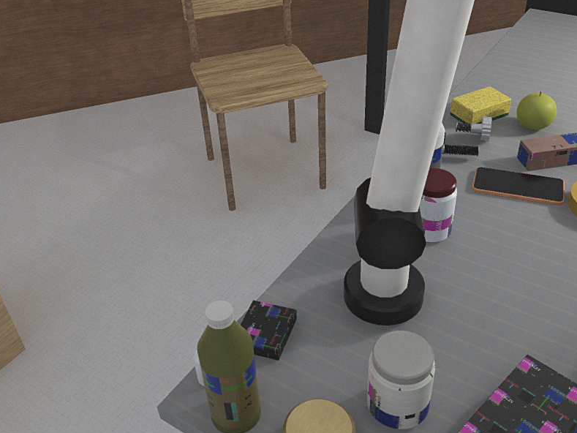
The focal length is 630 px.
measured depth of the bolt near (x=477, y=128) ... 124.6 centimetres
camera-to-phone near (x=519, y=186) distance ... 112.7 centimetres
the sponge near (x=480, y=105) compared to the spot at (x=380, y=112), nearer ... The sponge near (x=480, y=105)
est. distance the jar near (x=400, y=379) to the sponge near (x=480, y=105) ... 76.2 centimetres
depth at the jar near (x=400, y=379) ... 70.9 centimetres
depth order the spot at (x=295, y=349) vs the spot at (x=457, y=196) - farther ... The spot at (x=457, y=196)
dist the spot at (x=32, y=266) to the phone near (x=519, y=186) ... 177.6 centimetres
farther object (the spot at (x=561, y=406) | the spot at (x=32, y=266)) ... The spot at (x=32, y=266)
